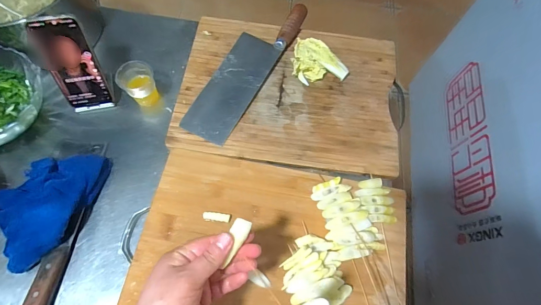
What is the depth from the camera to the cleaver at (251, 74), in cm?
56.7
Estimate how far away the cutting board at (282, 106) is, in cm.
56.9
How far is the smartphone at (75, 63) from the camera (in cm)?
50.5
